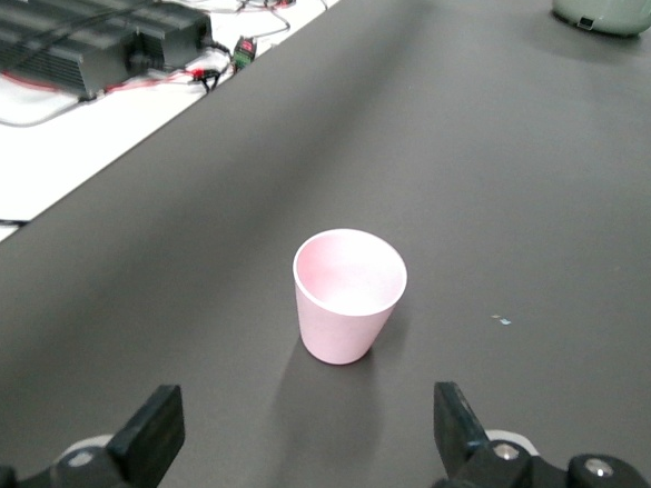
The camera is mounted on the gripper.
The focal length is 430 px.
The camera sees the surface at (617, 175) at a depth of 56.7 cm.
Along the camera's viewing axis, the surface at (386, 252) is 30.7 cm out.
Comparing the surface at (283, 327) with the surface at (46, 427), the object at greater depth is the surface at (283, 327).
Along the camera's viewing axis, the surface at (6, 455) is 26.5 cm out.
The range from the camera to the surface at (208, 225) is 42.4 cm.
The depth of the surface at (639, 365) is 35.4 cm.
